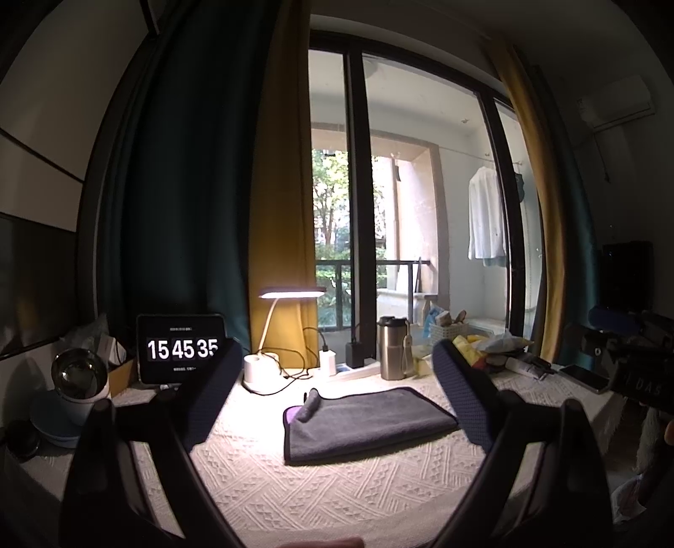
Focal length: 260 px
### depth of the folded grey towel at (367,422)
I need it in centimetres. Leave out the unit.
41.4

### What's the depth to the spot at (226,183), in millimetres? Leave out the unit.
603

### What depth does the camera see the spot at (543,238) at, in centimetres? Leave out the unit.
96.8

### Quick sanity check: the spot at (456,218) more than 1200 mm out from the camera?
Yes.

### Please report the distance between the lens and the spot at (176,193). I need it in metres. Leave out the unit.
0.577

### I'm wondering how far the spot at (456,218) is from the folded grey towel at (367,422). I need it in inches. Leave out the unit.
96.5

